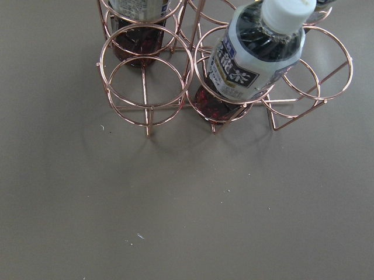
If I'm looking through this camera, how far away is the bottle at (255, 52)?
Answer:
7.9 inches.
How far into the scene is pixel (161, 156), counting from the camera?
Answer:
14.0 inches.
From where the camera stands, is pixel (344, 170) or pixel (33, 234) closer?
Answer:
Pixel (33, 234).
